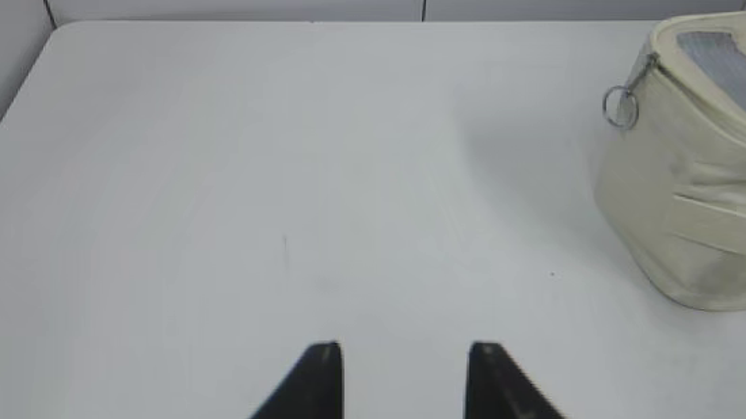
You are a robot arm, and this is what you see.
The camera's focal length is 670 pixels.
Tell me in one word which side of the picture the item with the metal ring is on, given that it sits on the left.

Right

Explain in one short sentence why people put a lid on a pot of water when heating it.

A lid traps heat and steam, so the water boils faster.

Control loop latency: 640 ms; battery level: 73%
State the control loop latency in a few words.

It is 640 ms.

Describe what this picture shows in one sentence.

A robot gripper's two dark fingertips point over a mostly empty white surface, with a cream-coloured bag partly cut off at the right edge.

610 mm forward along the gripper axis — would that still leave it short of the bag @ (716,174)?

No.

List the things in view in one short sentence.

A beige bag with a metal ring, a white tabletop and two dark gripper fingers are in view.

